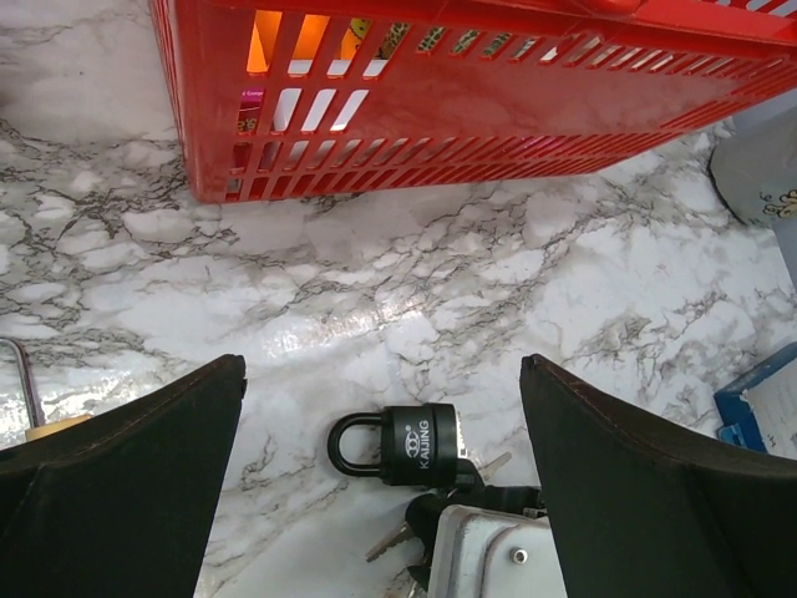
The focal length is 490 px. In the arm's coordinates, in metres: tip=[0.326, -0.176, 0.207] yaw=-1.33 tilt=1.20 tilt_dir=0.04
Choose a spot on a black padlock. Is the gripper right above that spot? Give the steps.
Black padlock: pixel (419, 435)
Spot straight below the gripper: (261, 407)
Offset right in the image ~ 0.100 m
Offset up in the image ~ -0.017 m
Image right, in the arm's axes = (cos(yaw), sin(yaw)) = (cos(-1.33), sin(-1.33)) = (0.238, -0.971)
Image up, in the arm's axes = (-sin(yaw), cos(yaw)) = (0.971, 0.238)
Move = offset right * image right + offset up * image up = 0.100 * (0.238, -0.971) + (-0.017) * (0.971, 0.238) = (0.007, -0.101) m
New position = tip + move = (0.326, -0.176) + (0.007, -0.101) = (0.333, -0.277) m
Distance to move = sqrt(0.007**2 + (-0.101)**2) = 0.101 m
Lined up (within 0.02 m)? 0.101 >= 0.02, so no
